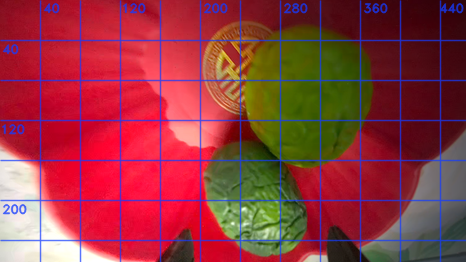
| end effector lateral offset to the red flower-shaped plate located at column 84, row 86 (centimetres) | left by 10 |
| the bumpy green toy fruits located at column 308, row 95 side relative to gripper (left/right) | right |
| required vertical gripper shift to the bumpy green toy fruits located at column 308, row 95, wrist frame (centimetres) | up by 5 |
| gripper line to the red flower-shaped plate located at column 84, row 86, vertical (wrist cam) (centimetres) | up by 5 |
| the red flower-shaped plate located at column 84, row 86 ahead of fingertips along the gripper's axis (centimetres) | 5 |
